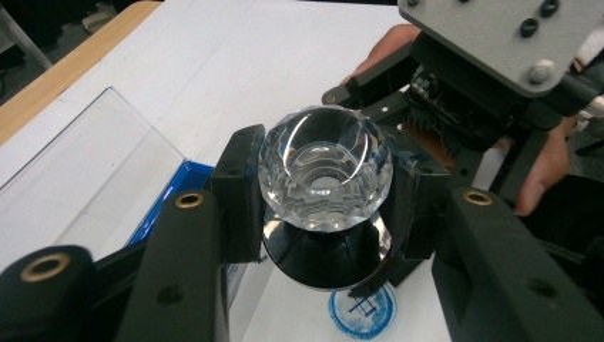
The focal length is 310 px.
The range from the camera to the spot at (422, 275) is 0.220m.
The distance from the camera to the spot at (84, 46) exceeds that to the spot at (258, 86) by 0.109m.
Judging by eye, the spot at (426, 13) is 0.102m from the camera.
From the viewpoint of this photo, the spot at (103, 22) is 1.717m away.
The depth of the spot at (54, 157) is 0.202m.
From where the picture was taken, the spot at (412, 107) is about 0.156m away.
